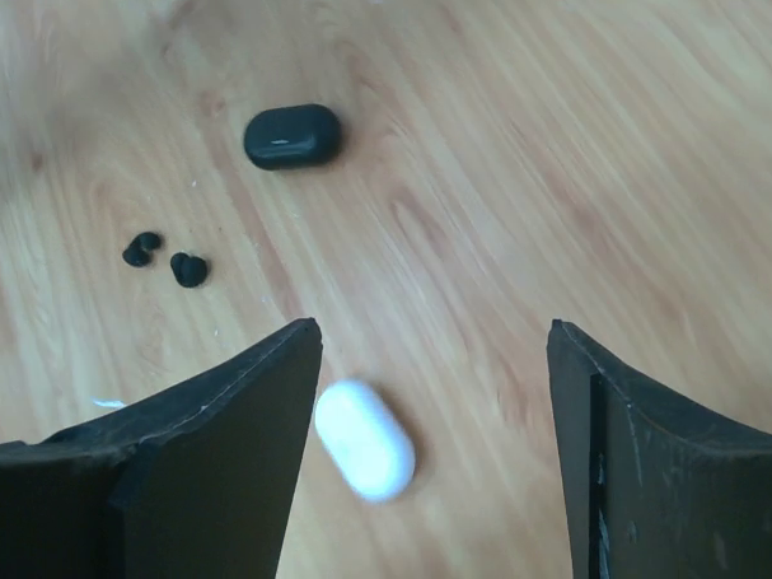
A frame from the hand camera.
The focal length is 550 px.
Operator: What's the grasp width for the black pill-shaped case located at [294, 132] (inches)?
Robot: 1.5 in
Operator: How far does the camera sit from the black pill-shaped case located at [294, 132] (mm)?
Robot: 332 mm
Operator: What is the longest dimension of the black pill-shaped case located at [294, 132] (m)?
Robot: 0.063 m
